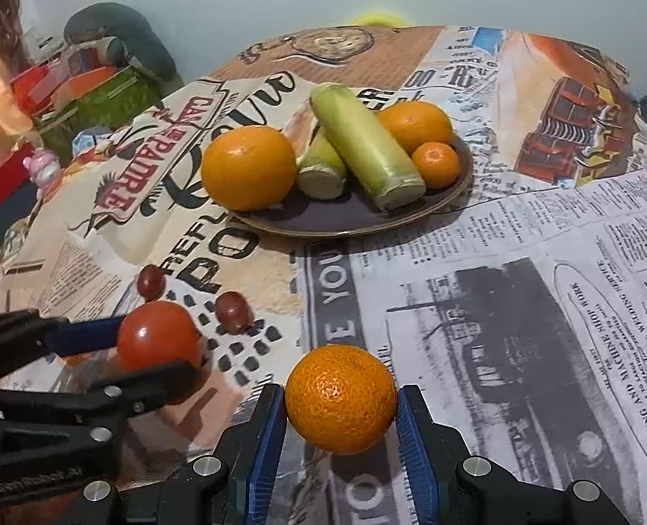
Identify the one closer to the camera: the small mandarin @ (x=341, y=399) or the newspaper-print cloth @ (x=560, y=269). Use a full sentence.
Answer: Between the newspaper-print cloth @ (x=560, y=269) and the small mandarin @ (x=341, y=399), the nearer to the camera turns out to be the small mandarin.
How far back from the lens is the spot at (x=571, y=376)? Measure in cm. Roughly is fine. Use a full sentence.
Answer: From the lens, the spot at (x=571, y=376) is about 15 centimeters away.
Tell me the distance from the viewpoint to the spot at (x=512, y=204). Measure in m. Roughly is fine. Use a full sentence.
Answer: The range from the camera to the spot at (x=512, y=204) is 0.23 meters.
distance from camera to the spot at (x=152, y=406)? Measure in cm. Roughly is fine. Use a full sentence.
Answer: Relative to the camera, the spot at (x=152, y=406) sits at a depth of 13 centimeters.
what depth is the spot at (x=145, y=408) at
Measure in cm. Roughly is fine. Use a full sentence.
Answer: The z-distance from the camera to the spot at (x=145, y=408) is 13 centimeters.
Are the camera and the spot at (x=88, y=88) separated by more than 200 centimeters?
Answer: No
